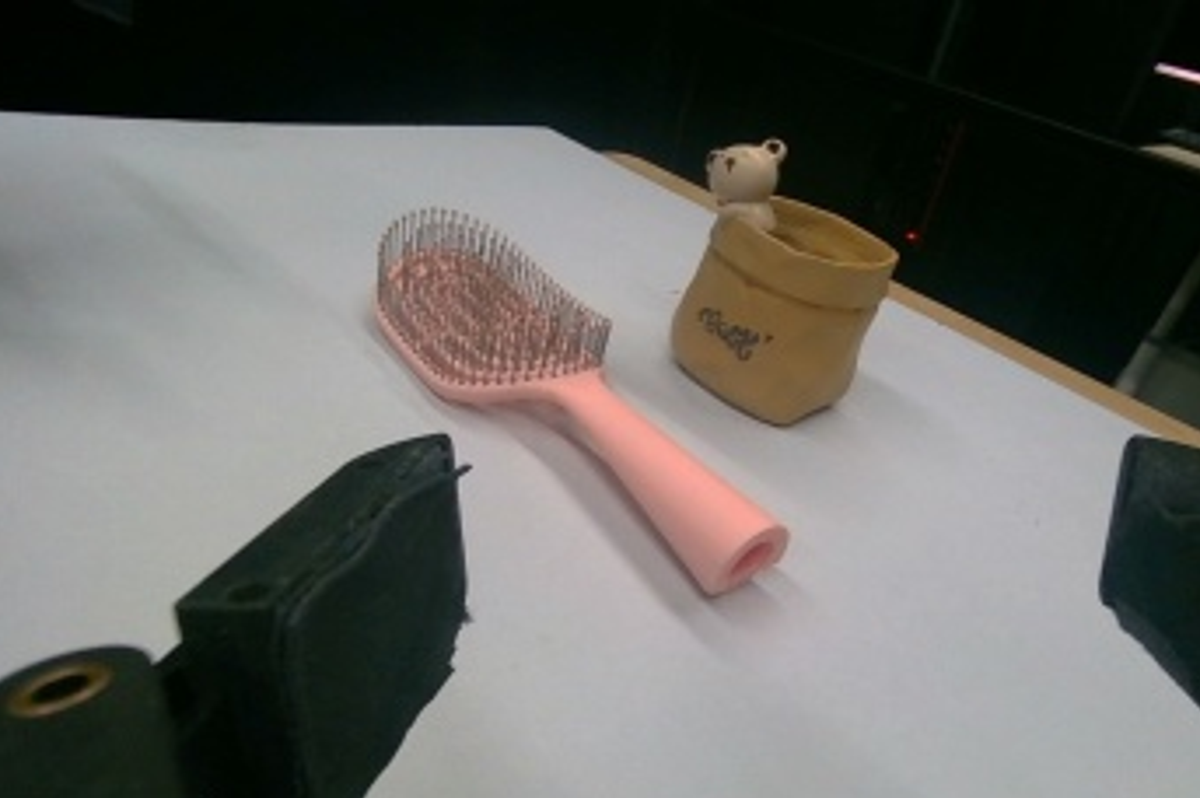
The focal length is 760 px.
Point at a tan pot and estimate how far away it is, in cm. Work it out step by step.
Position in the image: (785, 288)
Endpoints: (698, 271), (860, 345)
Size in pixels = sqrt((860 - 698)**2 + (345 - 271)**2) = 178 px
Real size ~ 7.6 cm
Distance = focal length * real size / size in pixels = 760 * 7.6 / 178 = 32.4 cm
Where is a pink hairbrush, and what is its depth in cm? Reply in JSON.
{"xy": [498, 341], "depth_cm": 30.0}
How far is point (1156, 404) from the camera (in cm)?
161.7
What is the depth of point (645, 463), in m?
0.249
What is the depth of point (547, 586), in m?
0.223
